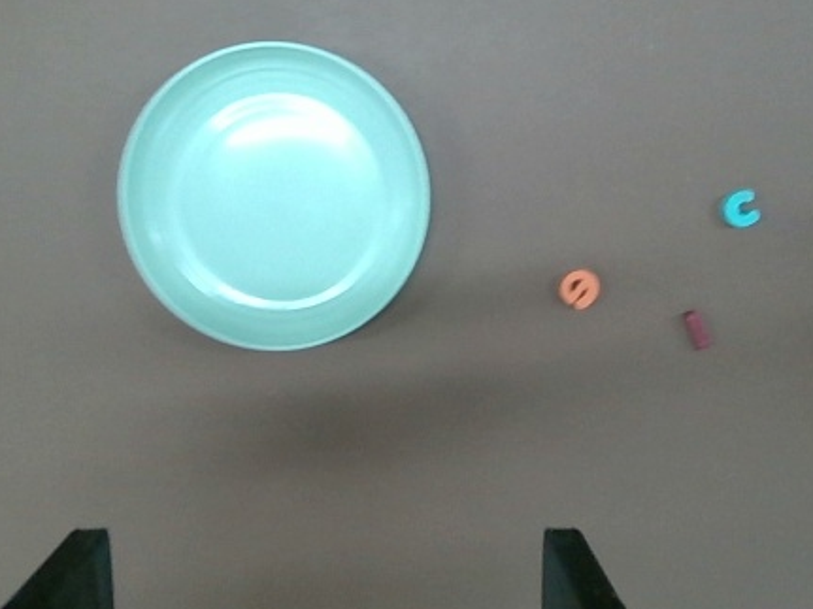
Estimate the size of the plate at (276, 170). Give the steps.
Physical span ≈ 19.8 cm
Opposite edges: (119, 196), (429, 196)
Span in pixels = 429 - 119 = 310 px
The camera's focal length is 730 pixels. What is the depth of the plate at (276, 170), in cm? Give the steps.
Depth = focal length · physical span / span in pixels = 730 · 19.8 / 310 = 46.6 cm
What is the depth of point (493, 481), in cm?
52.4
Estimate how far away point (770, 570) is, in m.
0.538
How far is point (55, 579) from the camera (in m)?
0.126
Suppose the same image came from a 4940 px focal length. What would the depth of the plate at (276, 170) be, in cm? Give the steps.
Depth = focal length · physical span / span in pixels = 4940 · 19.8 / 310 = 315.5 cm
